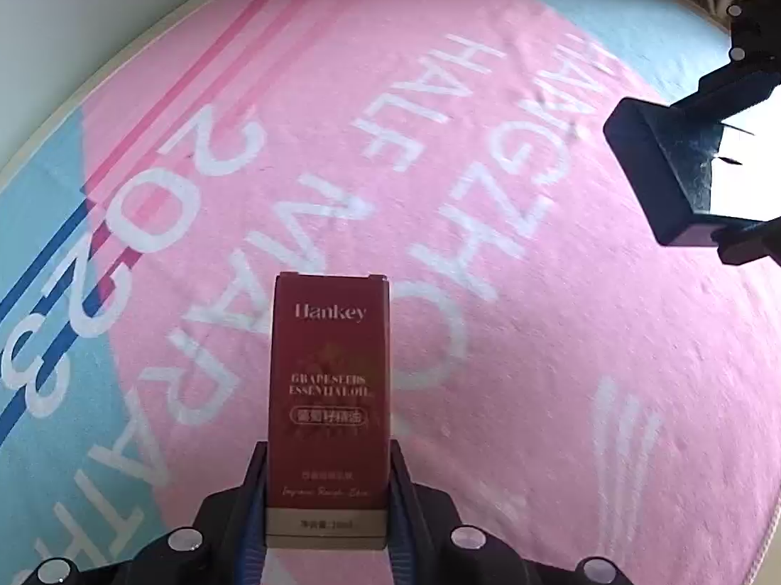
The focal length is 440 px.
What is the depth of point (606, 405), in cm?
16.2
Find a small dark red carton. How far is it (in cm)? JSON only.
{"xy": [326, 481], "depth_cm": 9.7}
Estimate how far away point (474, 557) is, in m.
0.071
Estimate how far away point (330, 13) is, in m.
0.275
